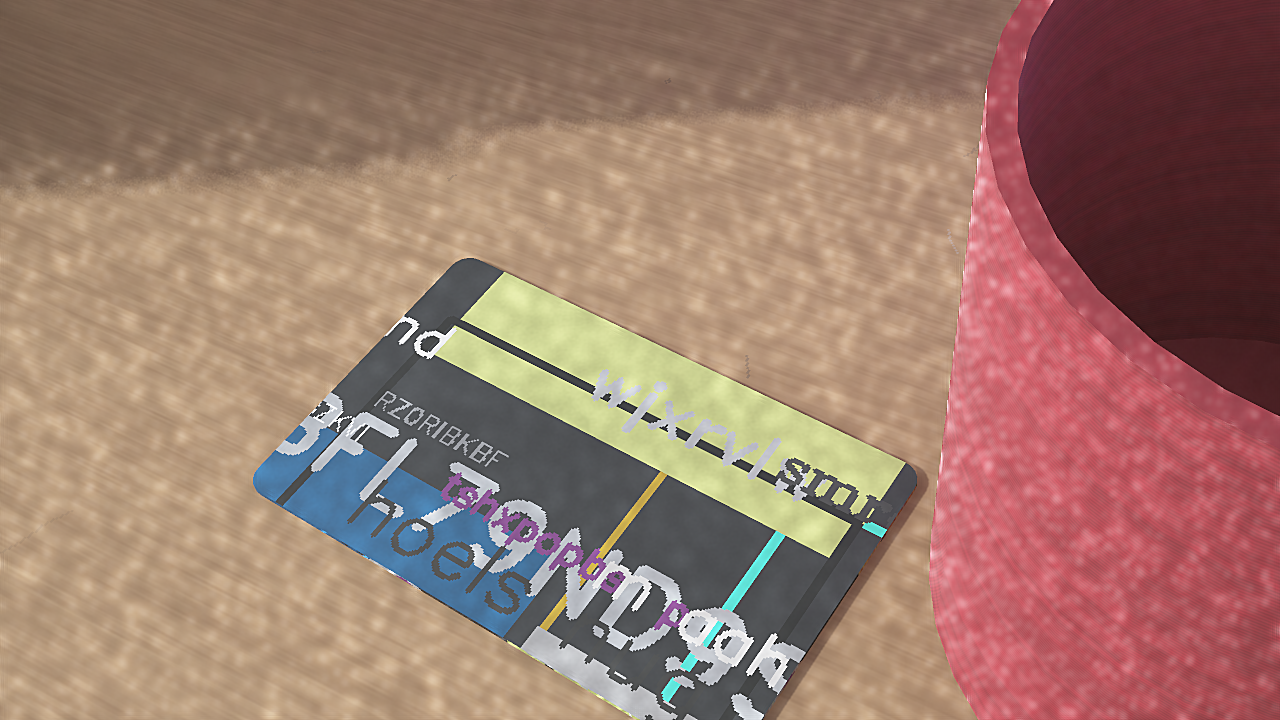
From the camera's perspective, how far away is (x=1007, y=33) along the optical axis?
0.155m

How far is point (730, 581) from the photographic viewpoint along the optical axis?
21.4 centimetres

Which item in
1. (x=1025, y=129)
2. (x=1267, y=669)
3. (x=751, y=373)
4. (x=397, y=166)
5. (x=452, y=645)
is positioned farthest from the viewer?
(x=397, y=166)

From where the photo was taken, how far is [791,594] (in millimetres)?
212

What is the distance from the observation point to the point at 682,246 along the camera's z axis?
0.255 metres

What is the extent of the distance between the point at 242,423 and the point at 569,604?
2.48 inches

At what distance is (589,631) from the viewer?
0.211m

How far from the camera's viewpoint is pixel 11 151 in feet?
0.931

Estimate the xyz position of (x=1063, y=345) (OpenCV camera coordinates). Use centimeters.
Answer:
(3.8, -0.1, 13.7)

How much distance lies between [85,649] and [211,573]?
20 mm

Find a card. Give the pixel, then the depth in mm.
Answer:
(591, 497), 225 mm

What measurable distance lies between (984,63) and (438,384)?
0.380 ft

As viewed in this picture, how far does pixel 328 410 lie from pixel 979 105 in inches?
4.90

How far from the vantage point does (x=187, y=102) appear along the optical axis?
28.8 cm

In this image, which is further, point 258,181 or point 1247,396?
point 258,181

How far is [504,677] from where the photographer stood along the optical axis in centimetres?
20.9

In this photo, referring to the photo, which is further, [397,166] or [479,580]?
[397,166]

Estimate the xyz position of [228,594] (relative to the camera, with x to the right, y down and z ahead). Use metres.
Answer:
(-0.059, 0.034, 0.220)
